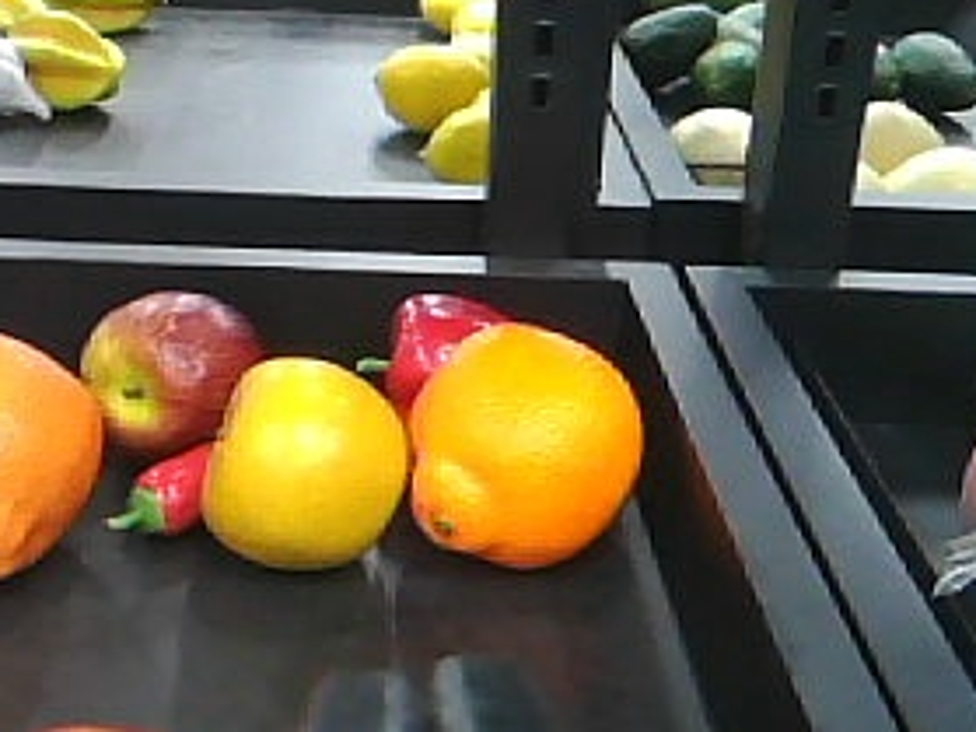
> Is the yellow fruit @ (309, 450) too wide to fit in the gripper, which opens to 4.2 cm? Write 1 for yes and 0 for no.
1
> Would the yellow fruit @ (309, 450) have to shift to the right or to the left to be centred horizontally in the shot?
right
